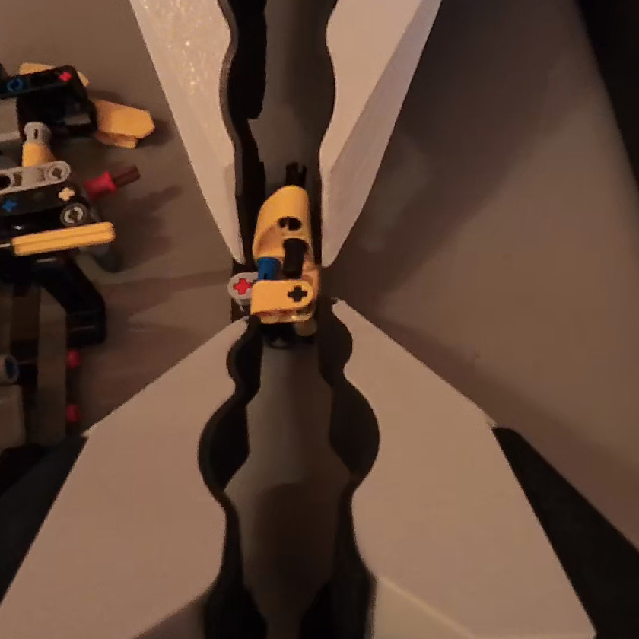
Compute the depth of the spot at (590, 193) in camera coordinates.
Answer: 18.4 centimeters
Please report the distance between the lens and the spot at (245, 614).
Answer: 13.8 centimeters
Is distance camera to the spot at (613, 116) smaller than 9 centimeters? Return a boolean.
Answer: False
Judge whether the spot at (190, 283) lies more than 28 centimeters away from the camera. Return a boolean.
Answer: False
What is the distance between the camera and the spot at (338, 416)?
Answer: 11.1 centimeters
